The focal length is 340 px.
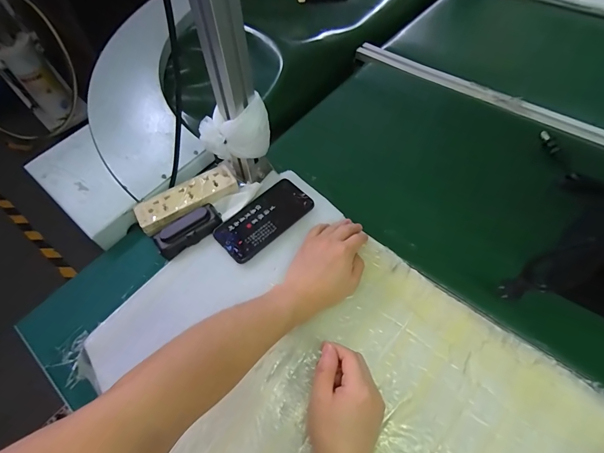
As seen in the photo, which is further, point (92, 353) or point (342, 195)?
point (342, 195)

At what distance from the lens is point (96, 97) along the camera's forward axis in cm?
70.0

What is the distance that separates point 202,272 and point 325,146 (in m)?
0.330

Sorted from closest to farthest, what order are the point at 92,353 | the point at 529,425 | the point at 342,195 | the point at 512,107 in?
the point at 529,425 → the point at 92,353 → the point at 342,195 → the point at 512,107

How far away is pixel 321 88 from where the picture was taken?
80.1cm

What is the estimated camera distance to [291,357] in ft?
1.394

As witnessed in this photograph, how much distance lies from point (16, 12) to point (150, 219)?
67.27 inches

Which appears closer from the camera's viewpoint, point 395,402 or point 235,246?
point 395,402

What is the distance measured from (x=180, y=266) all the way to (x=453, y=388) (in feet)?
1.280

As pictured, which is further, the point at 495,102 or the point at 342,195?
the point at 495,102

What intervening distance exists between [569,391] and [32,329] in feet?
2.276

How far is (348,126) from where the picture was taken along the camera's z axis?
0.662 metres

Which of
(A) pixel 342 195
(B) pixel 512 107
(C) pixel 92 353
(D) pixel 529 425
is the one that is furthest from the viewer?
(B) pixel 512 107

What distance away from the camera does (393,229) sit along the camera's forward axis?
1.827ft

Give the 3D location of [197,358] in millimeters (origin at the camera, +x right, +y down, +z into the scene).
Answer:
(-86, 108, 266)

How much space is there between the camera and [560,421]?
39.0 cm

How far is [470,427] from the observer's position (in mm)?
387

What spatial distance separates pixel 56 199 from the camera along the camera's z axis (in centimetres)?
55.0

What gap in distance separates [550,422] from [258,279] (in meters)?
0.376

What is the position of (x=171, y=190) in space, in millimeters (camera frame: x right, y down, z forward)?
(-220, -61, 549)

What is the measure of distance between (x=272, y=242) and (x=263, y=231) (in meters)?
0.024

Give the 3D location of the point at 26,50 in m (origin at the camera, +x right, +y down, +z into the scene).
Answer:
(-1.237, -0.790, 1.430)

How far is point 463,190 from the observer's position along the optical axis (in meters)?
0.591
